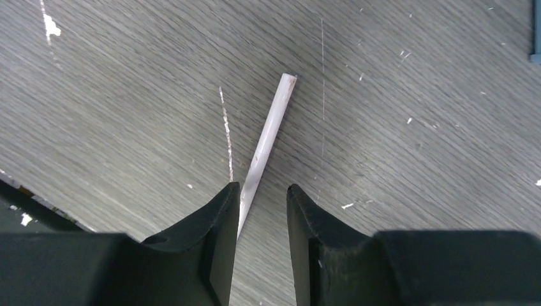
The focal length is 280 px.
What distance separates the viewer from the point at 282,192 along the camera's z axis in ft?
0.528

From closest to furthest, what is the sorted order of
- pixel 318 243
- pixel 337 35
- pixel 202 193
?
pixel 318 243
pixel 337 35
pixel 202 193

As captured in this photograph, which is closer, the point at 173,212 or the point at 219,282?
the point at 219,282

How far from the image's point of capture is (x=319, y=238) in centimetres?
7.5

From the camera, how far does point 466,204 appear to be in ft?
0.506

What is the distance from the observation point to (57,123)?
6.31 inches

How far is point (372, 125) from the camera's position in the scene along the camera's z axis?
14.7 centimetres

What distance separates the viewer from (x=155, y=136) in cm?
15.8

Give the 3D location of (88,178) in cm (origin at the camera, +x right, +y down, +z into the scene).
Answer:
(-11.0, 1.3, 16.8)

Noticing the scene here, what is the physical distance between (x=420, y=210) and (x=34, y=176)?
235 millimetres

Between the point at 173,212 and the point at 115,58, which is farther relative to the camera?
the point at 173,212

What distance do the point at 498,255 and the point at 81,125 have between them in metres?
0.188

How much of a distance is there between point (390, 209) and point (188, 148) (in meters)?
0.121

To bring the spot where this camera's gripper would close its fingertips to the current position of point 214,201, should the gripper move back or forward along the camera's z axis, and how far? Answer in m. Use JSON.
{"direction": "back", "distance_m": 0.035}

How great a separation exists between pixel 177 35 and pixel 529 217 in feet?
0.711

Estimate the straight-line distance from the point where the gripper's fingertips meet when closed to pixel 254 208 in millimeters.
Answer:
21

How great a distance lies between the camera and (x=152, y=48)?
5.70 inches

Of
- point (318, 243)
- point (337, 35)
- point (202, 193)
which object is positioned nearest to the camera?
point (318, 243)

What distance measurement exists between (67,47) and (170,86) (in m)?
0.060

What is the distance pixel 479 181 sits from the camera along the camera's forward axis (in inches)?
5.91

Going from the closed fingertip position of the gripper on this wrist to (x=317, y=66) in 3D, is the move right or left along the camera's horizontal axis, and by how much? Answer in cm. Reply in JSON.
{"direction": "right", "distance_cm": 2.9}

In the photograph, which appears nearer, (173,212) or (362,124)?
(362,124)

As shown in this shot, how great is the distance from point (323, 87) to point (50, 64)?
0.492 feet

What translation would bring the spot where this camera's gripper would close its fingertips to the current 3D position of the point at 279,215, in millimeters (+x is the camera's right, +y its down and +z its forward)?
(10, 17, 16)

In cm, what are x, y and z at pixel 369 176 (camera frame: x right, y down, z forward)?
(5.7, 1.1, 15.4)

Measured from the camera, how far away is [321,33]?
13.6 cm

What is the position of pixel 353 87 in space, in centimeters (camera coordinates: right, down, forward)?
(4.4, -3.6, 14.2)
